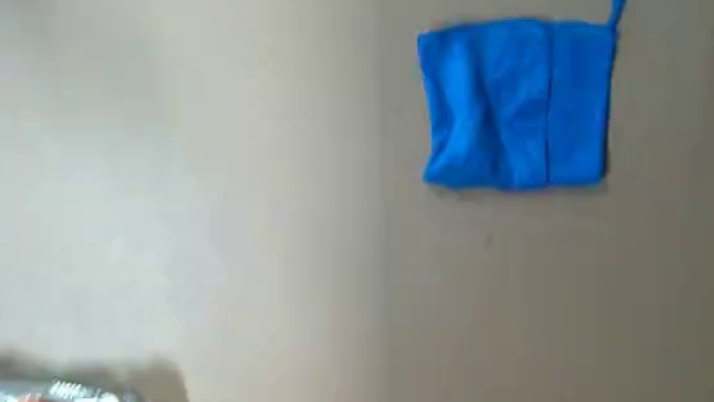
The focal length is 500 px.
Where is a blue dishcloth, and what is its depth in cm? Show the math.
Pixel: (516, 89)
Endpoints: (424, 84), (610, 76)
Size in pixels = √((610 − 424)² + (84 − 76)²) = 186 px
Actual size ≈ 16.4 cm
Depth = focal length × actual size / size in pixels = 500 × 16.4 / 186 = 44.1 cm
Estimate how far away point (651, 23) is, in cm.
42.7
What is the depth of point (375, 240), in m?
0.504
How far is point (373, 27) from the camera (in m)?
0.445
